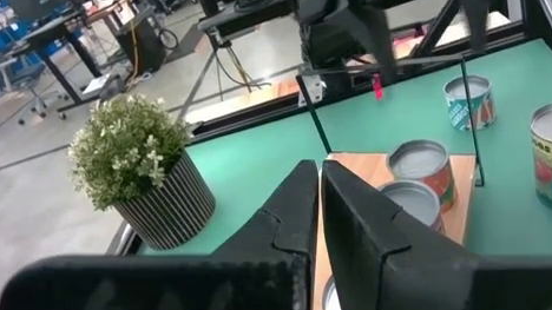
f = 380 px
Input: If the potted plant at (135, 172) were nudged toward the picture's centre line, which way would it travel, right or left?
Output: right
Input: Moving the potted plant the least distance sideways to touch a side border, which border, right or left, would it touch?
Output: left
